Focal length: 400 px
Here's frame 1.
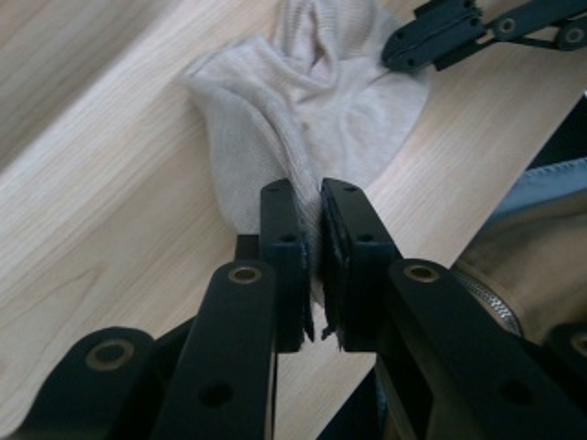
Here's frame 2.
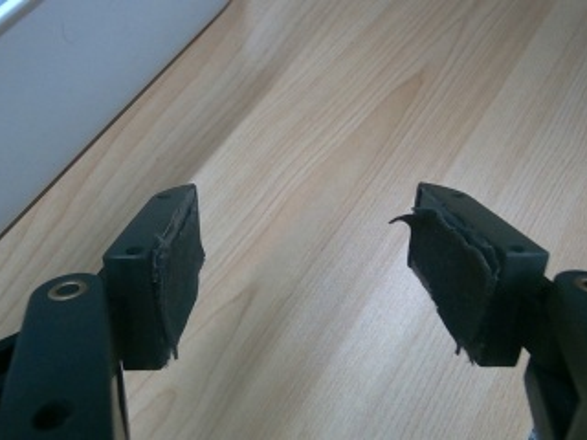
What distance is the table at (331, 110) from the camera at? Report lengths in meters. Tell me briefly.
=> 0.197 meters or so.
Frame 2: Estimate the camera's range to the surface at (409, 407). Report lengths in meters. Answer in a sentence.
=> It's 0.159 meters away.
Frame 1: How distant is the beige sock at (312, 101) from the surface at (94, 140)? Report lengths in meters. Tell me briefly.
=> 0.092 meters or so.
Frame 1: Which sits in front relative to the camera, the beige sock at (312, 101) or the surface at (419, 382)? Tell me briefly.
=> The surface at (419, 382), I think.
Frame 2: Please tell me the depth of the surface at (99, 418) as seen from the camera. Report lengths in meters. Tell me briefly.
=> Estimated at 0.047 meters.
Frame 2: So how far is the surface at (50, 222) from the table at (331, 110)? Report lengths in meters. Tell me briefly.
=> About 0.136 meters, straight-line.
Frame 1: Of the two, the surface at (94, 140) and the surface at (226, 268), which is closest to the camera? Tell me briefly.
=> Looks like the surface at (226, 268).
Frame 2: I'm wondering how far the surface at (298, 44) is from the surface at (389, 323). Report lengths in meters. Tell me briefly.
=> Somewhere around 0.145 meters.
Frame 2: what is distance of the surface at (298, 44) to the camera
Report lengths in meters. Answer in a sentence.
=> I'd say 0.207 meters.
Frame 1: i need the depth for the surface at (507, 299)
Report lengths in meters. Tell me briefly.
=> Close to 0.249 meters.
